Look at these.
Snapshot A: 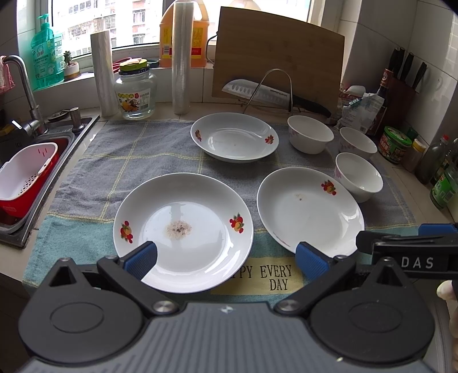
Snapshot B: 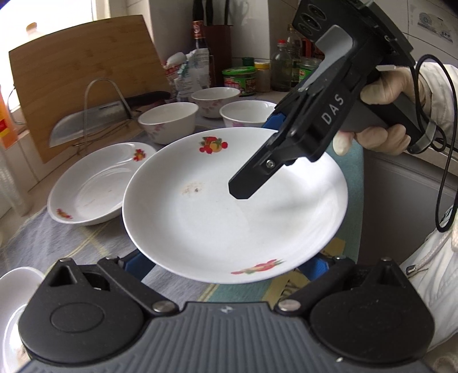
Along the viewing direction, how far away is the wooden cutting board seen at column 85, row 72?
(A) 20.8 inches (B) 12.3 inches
(B)
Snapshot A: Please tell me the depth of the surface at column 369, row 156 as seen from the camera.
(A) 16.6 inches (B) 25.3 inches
(A)
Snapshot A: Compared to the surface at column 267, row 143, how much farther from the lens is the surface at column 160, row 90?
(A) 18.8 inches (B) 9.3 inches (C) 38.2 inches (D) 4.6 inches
(D)
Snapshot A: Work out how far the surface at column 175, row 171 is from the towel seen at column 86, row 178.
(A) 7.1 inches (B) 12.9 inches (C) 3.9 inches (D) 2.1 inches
(A)
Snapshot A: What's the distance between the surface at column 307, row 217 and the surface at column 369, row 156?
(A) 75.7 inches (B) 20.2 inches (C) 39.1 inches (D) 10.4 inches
(D)
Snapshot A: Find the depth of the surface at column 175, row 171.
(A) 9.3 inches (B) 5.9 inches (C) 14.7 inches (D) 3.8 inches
(C)
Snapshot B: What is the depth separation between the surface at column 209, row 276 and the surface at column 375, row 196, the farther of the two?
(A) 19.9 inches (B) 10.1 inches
(A)
